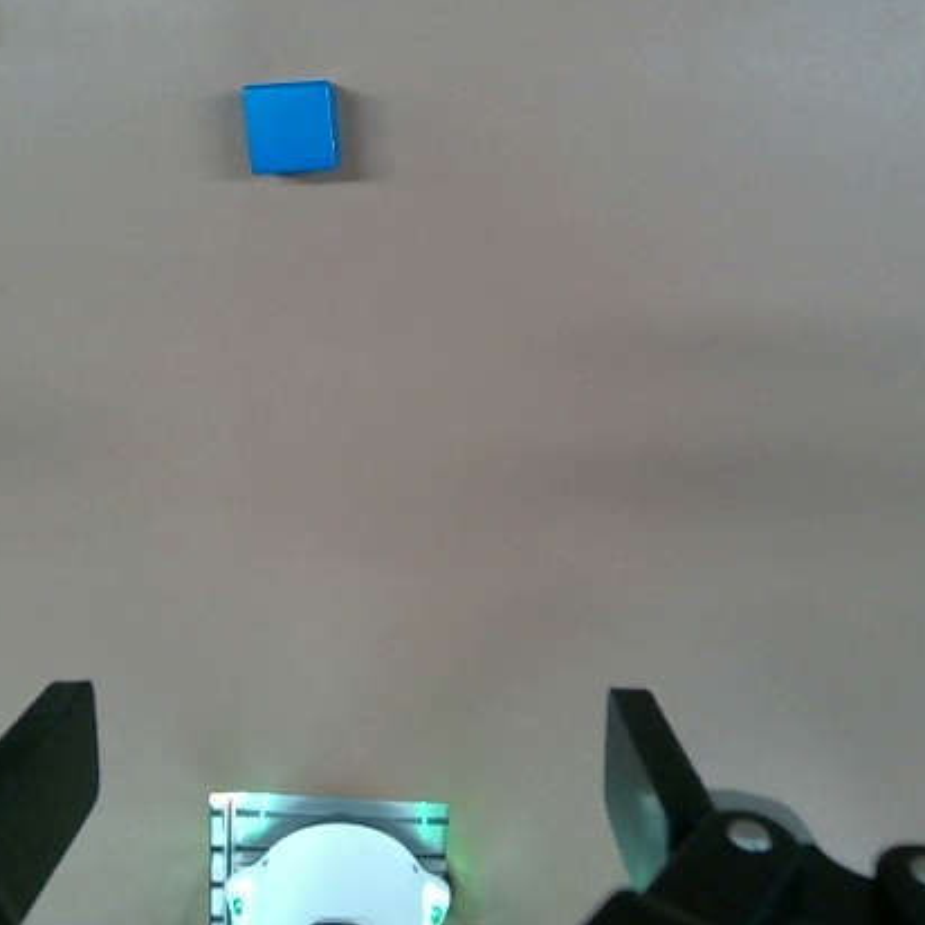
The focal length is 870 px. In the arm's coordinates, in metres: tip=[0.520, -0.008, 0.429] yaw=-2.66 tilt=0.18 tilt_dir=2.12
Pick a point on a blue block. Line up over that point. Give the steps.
Blue block: at (290, 117)
Going straight down, the gripper lands at: (386, 292)
Gap right in the image ≈ -0.052 m
Gap up in the image ≈ 0.112 m
Image right, in the arm's axes = (cos(yaw), sin(yaw)) = (cos(-2.66), sin(-2.66)) = (-0.886, -0.463)
Image up, in the arm's axes = (-sin(yaw), cos(yaw)) = (0.463, -0.886)
Move = gap right × image right + gap up × image up = -0.052 × (-0.886, -0.463) + 0.112 × (0.463, -0.886) = (0.098, -0.075) m
Goal = tip + move = (0.520, -0.008) + (0.098, -0.075) = (0.618, -0.083) m
Distance to move = √(0.098² + (-0.075)²) = 0.123 m
Lined up to begin with (within 0.02 m)? 0.123 ≥ 0.02, so no
